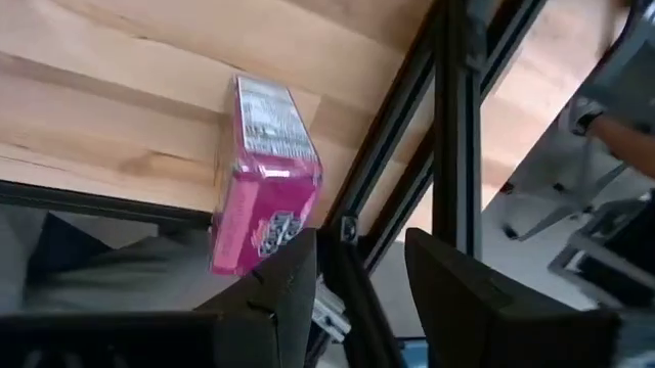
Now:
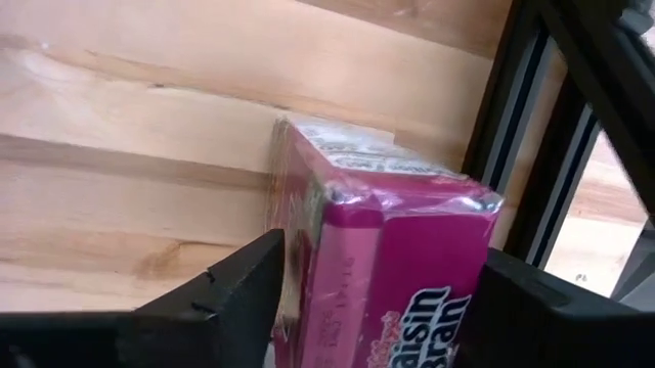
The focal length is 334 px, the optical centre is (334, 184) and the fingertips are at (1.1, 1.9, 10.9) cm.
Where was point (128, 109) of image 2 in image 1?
[116, 51]
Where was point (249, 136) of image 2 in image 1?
[210, 84]
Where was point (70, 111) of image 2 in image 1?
[68, 45]
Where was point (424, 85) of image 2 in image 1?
[349, 66]
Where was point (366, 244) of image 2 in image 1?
[250, 187]
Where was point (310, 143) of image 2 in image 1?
[242, 120]
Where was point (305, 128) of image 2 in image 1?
[245, 101]
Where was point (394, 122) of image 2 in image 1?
[323, 90]
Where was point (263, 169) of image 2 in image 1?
[220, 110]
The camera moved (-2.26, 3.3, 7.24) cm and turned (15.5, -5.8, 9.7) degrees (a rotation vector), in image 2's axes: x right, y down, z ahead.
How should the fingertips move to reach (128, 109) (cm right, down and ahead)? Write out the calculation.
Match in image 1: (116, 51)
Lens distortion: small
Corrected for the turn = (116, 51) rotated by (-15.5, 5.8, -9.7) degrees = (161, 183)
Disparity in y = 183 − 109 = 74 px
Pixels from centre = 183 − 184 = -1 px
Depth = (focal length × move down − pixels from centre × move ahead) ÷ disparity = (334 × 3.3 − (-1) × 7.24) ÷ 74 = (1102.2 − (-7.24)) ÷ 74 = 1109.44 ÷ 74 = 15.0 cm
Right of the camera ≈ -9.4 cm
Down from the camera ≈ -3.4 cm
From the fingertips = (right, down, depth) − fingertips = (-9.4, -3.4, 15.0) − (1.1, 1.9, 10.9) = (-10.5, -5.3, 4.1) cm
Would closing now pinch that exact spot? no
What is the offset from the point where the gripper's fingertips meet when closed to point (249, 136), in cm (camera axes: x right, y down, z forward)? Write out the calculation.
Match in image 1: (210, 84)
Lens distortion: small
Corrected for the turn = (210, 84) rotated by (-15.5, 5.8, -9.7) degrees = (244, 196)
Disparity in y = 196 − 136 = 60 px
Pixels from centre = 196 − 184 = 12 px
Depth = (focal length × move down − pixels from centre × move ahead) ÷ disparity = (334 × 3.3 − 12 × 7.24) ÷ 60 = (1102.2 − 86.88) ÷ 60 = 1015.32 ÷ 60 = 16.9 cm
Right of the camera = (x − centre x) × depth ÷ focal length = (249 − 334) × 16.9 ÷ 334 = -4.3 cm
Down from the camera = (y − centre y) × depth ÷ focal length = (136 − 184) × 16.9 ÷ 334 = -2.4 cm
From the fingertips = (right, down, depth) − fingertips = (-4.3, -2.4, 16.9) − (1.1, 1.9, 10.9) = (-5.4, -4.3, 6.0) cm
Would closing now pinch that exact spot? no
